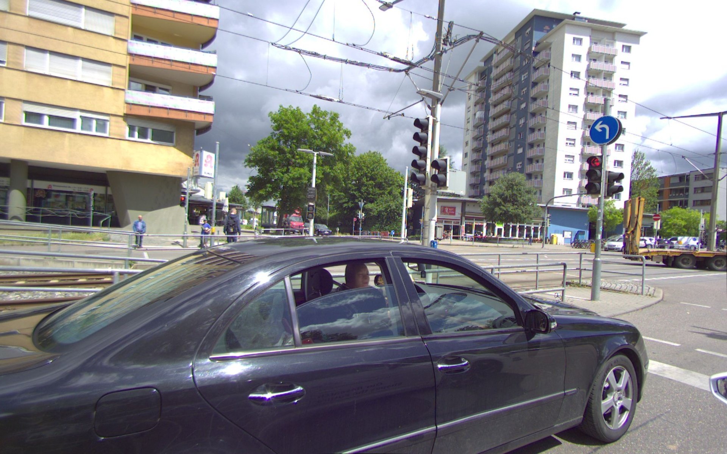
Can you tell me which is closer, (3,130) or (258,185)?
(3,130)

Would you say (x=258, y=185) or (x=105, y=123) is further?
(x=258, y=185)

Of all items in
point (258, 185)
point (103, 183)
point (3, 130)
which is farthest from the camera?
point (258, 185)

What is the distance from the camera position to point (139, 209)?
2330cm

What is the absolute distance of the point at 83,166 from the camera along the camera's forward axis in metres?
23.1

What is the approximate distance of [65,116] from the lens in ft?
68.5

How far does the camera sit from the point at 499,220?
2334 inches

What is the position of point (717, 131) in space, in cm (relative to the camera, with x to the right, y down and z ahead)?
(2315, -625, 2458)

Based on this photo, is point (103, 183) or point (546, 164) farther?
point (546, 164)

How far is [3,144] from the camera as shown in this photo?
19.4 meters

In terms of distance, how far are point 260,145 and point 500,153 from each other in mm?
60493

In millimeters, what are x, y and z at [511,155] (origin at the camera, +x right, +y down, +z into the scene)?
(28890, -14164, 74241)

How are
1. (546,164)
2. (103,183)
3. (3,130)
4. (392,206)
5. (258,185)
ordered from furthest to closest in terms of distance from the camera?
(546,164) > (392,206) > (258,185) > (103,183) > (3,130)

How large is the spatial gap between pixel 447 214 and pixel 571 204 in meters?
19.7

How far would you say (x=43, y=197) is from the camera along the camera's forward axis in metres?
23.3

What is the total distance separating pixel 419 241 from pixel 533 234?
6100cm

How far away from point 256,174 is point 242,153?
2296 mm

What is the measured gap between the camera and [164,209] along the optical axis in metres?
23.7

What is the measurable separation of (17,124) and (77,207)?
19.7 ft

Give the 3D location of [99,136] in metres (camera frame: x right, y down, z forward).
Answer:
(-15.19, -5.09, 21.20)

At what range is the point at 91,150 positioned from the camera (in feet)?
69.1

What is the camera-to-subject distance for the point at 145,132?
22305 millimetres

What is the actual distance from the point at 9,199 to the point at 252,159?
573 inches
